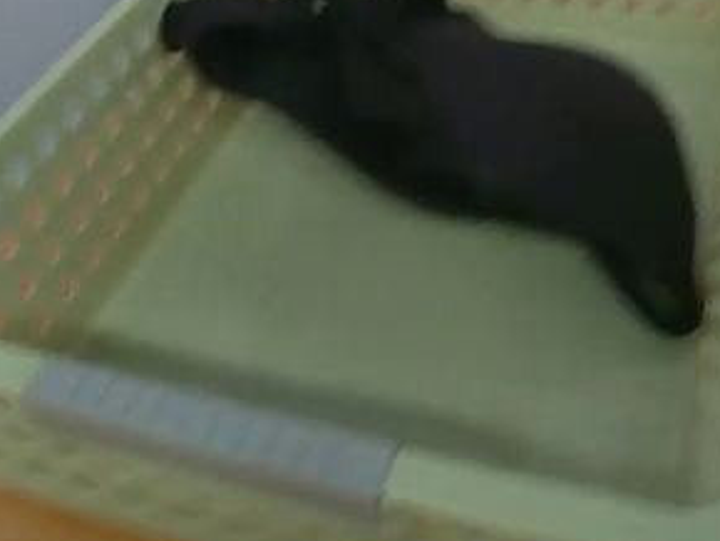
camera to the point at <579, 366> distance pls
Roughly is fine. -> ~12 inches
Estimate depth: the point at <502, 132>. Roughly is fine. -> ~11 inches
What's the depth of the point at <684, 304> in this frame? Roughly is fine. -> ~12 inches
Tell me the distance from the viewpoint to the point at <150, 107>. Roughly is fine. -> ~13 inches
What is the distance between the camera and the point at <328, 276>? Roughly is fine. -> ~13 inches
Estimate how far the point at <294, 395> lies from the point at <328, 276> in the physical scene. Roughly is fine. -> ~2 inches
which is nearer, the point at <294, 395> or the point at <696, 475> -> the point at <696, 475>
